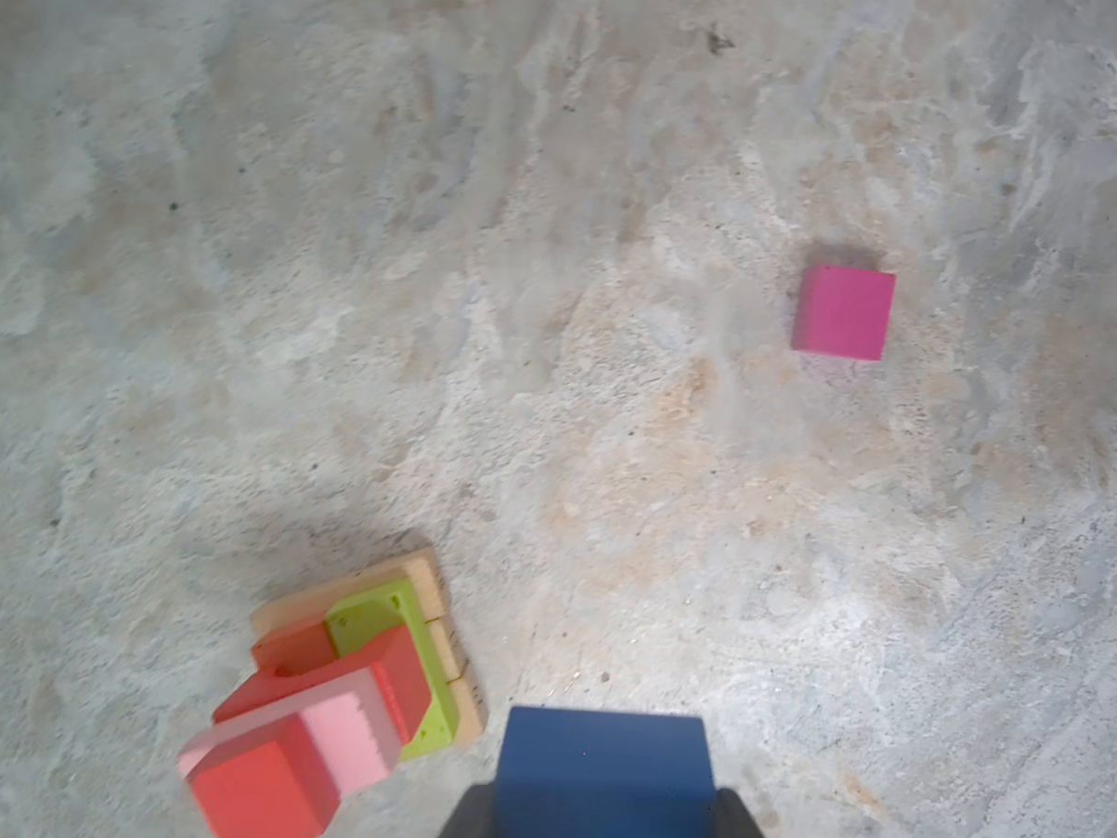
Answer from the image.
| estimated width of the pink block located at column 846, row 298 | 0.033 m |
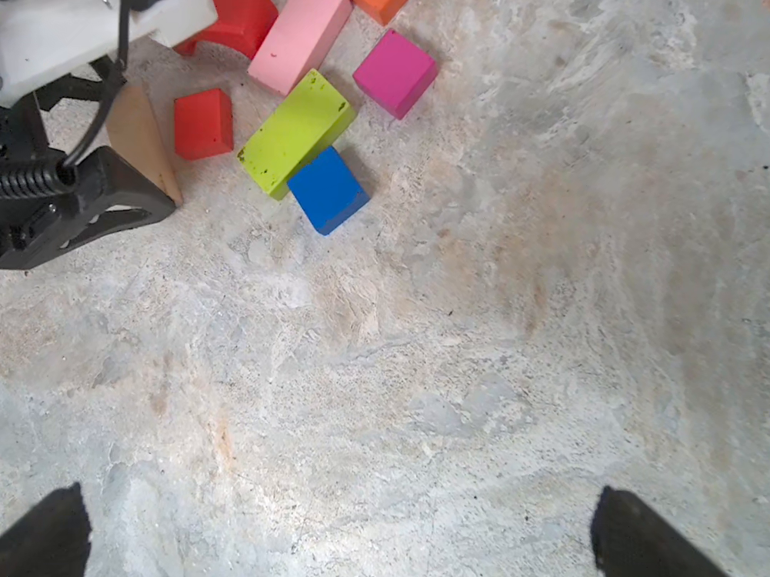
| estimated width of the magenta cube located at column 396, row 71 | 0.033 m |
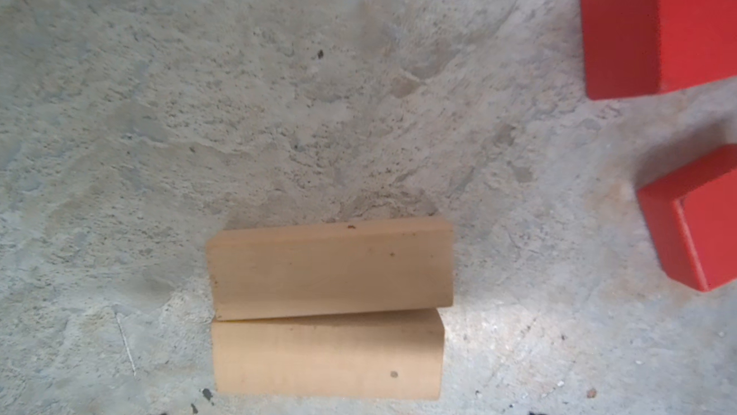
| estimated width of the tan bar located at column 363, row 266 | 0.026 m |
